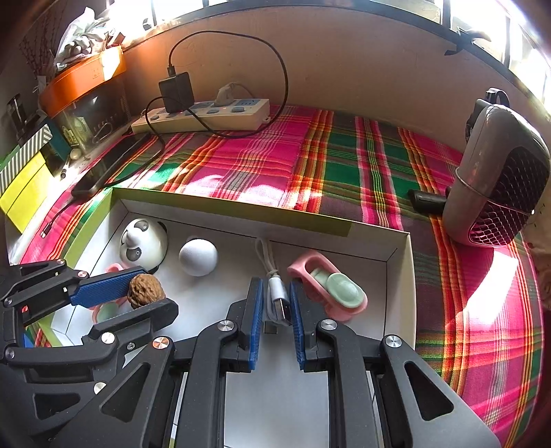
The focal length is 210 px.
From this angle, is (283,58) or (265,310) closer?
(265,310)

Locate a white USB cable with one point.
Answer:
[280, 301]

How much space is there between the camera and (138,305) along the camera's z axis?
0.330 feet

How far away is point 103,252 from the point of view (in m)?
0.149

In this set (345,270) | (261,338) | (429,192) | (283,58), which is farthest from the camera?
(283,58)

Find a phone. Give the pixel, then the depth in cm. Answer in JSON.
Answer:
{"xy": [114, 165], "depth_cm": 23.0}

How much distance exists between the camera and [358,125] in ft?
0.919

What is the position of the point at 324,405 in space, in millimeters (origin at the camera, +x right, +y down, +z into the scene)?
(28, 97, 85)

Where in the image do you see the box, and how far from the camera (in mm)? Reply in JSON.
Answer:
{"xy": [241, 210], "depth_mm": 132}

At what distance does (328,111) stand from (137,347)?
15.28 inches

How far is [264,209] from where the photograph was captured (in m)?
0.127

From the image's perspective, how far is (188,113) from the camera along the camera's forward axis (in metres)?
0.274

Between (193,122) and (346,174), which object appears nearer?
(346,174)

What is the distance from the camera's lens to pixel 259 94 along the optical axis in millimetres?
332

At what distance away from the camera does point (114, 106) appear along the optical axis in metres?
0.336

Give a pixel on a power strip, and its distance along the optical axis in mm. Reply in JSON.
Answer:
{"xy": [203, 115], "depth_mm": 264}

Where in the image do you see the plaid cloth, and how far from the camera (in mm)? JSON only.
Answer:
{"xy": [262, 162], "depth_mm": 216}

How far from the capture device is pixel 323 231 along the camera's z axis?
0.127 metres

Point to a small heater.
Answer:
(499, 186)

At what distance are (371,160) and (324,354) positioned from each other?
222 mm

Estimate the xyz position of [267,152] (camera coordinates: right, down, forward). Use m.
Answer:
(-0.007, -0.089, 0.230)

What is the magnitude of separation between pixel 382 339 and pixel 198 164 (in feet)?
0.760

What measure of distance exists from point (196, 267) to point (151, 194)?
7.3 centimetres
